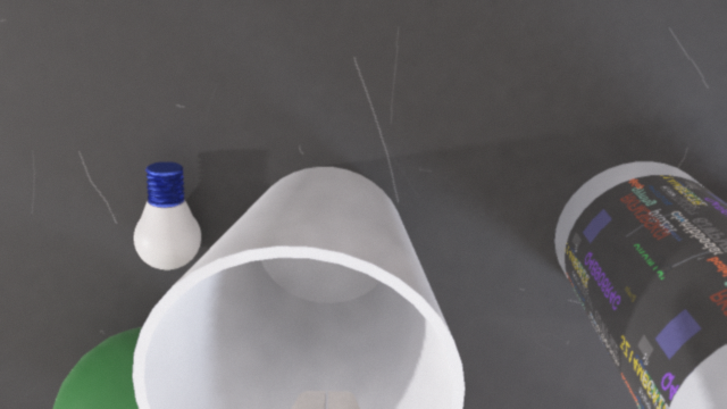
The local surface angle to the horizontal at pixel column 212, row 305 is 82 degrees.
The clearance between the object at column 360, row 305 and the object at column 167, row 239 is 0.016 m.
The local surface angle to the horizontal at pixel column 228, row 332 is 82 degrees.
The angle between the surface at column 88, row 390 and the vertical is 27 degrees.
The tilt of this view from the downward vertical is 23 degrees.
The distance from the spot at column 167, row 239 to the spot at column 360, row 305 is 0.083 m.
